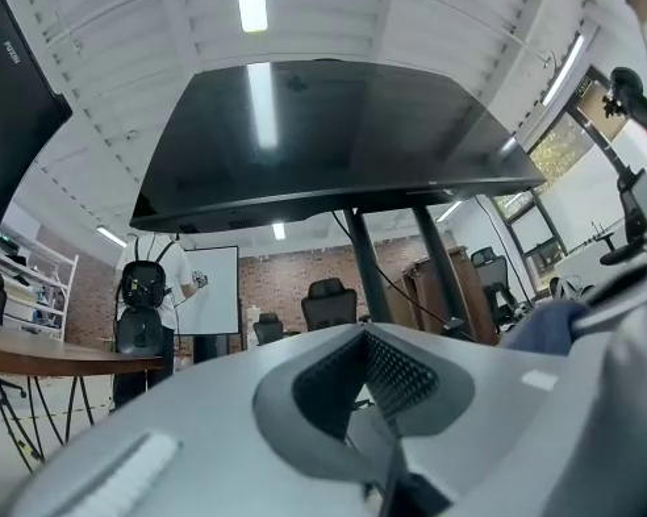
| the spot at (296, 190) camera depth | 33.0 centimeters |
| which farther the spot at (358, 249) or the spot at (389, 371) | the spot at (358, 249) |
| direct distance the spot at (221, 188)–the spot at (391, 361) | 35.5 centimeters |
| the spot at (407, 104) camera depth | 46.6 centimeters |
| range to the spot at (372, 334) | 9.2 centimeters |
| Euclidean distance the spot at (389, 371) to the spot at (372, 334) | 1.8 centimeters |
